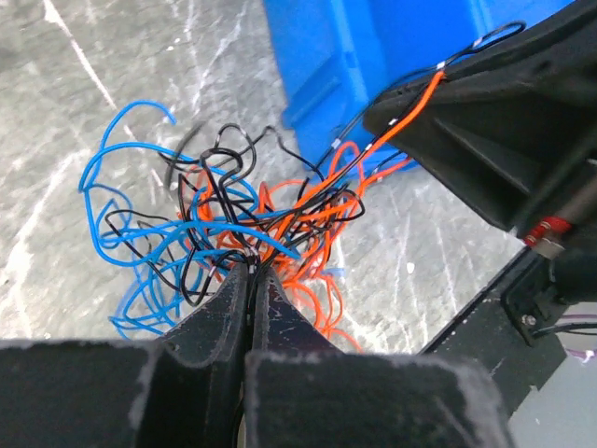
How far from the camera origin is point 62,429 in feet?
0.094

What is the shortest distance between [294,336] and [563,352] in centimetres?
52.6

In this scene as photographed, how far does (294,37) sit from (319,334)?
315 millimetres

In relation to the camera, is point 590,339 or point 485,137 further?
point 590,339

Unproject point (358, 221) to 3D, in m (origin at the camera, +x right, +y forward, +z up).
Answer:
(0.058, 0.395, 0.002)

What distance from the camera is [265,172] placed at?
360mm

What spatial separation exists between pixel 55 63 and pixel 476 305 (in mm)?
459

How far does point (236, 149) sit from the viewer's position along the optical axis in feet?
1.154

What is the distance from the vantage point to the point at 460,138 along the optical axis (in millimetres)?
163

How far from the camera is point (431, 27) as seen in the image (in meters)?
0.381

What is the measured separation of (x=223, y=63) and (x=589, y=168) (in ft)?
1.007

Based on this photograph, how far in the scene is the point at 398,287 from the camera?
0.404m

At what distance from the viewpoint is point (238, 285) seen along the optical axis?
0.118 meters

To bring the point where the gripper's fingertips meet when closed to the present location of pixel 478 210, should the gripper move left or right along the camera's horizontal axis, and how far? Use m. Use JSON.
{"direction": "right", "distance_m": 0.090}

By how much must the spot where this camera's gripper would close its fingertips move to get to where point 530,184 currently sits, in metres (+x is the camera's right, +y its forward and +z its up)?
(0.100, 0.003, 0.033)

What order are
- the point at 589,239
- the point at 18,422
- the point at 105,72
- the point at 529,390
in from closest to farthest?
the point at 18,422 → the point at 589,239 → the point at 105,72 → the point at 529,390

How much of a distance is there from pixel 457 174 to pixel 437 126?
23mm

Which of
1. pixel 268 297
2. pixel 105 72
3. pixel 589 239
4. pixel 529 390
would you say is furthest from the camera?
pixel 529 390

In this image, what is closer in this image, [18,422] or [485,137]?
[18,422]

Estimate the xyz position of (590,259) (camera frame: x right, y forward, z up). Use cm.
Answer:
(30.9, 44.1, -3.8)

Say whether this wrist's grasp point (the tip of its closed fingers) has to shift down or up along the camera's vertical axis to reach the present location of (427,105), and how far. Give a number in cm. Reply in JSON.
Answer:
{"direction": "up", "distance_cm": 6.6}

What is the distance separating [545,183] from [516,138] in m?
0.020

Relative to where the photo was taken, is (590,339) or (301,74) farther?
(590,339)

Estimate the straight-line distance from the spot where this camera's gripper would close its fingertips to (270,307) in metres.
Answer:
0.049

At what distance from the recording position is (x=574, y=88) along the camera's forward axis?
4.82 inches

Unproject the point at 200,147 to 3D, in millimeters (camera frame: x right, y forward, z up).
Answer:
(-84, 337, 64)

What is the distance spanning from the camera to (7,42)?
0.934ft
